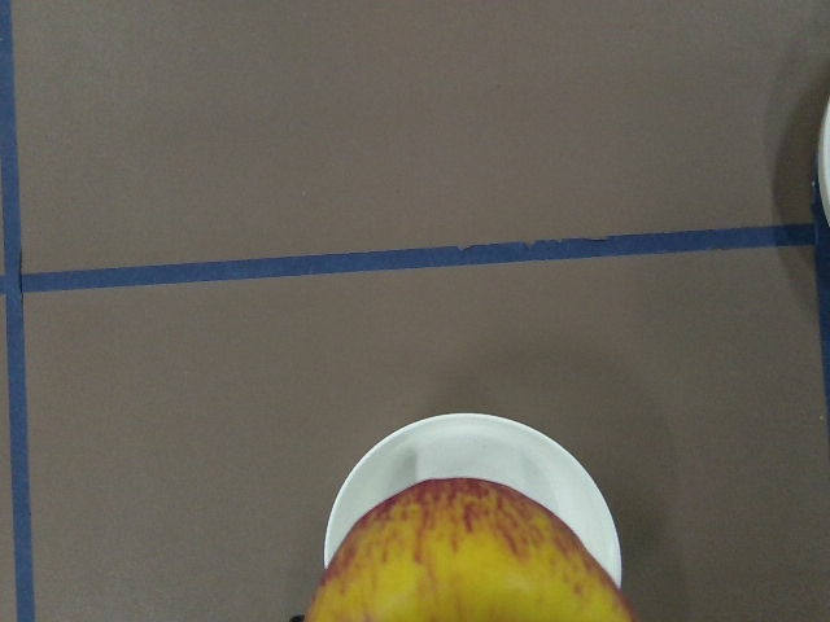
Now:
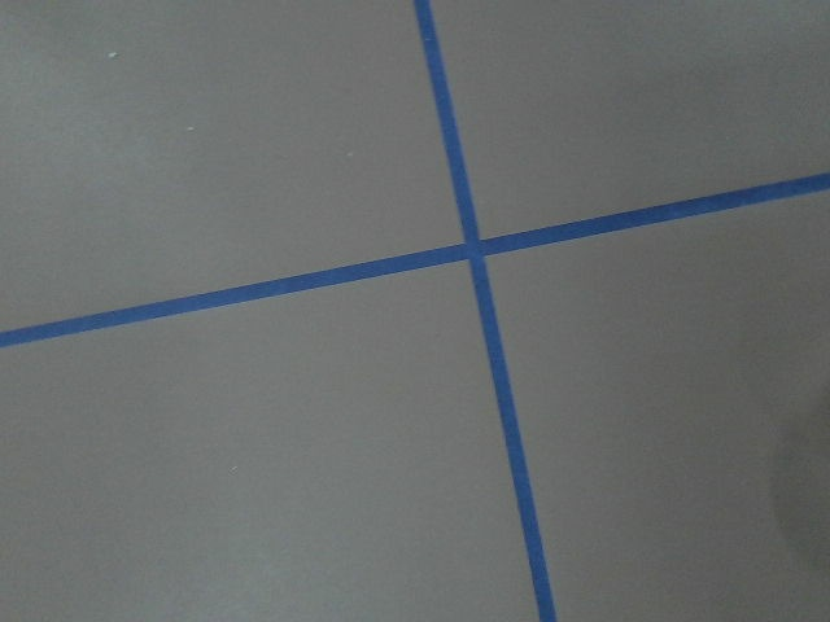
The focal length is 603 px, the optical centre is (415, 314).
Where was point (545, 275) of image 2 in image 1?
[85, 324]
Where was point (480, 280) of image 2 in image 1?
[15, 320]
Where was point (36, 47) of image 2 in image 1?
out of view
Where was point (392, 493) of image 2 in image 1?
out of view
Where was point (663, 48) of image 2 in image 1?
[246, 80]
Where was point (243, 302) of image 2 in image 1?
out of view
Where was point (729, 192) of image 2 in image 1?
[296, 257]
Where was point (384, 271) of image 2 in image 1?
out of view
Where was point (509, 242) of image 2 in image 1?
[51, 281]
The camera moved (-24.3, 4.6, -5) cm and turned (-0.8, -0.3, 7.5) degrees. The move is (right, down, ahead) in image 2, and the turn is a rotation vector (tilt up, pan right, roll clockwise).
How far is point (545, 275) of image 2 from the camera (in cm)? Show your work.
In image 1: (85, 324)
Lens distortion: small
Without the rotation = (85, 324) rotated by (0.8, 0.3, -7.5) degrees = (93, 358)
Shift in x = 93 − 545 = -452 px
Pixels from centre = 93 − 415 = -322 px
Depth = (focal length × move right − pixels from centre × move ahead) / shift = (603 × (-24.3) − (-322) × (-5)) / (-452) = (-14652.9 − 1610) / (-452) = -16262.9 / (-452) = 36.0 cm
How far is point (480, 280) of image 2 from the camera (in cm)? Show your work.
In image 1: (15, 320)
Lens distortion: small
Without the rotation = (15, 320) rotated by (0.8, 0.3, -7.5) degrees = (23, 363)
Shift in x = 23 − 480 = -457 px
Pixels from centre = 23 − 415 = -392 px
Depth = (focal length × move right − pixels from centre × move ahead) / shift = (603 × (-24.3) − (-392) × (-5)) / (-457) = (-14652.9 − 1960) / (-457) = -16612.9 / (-457) = 36.4 cm
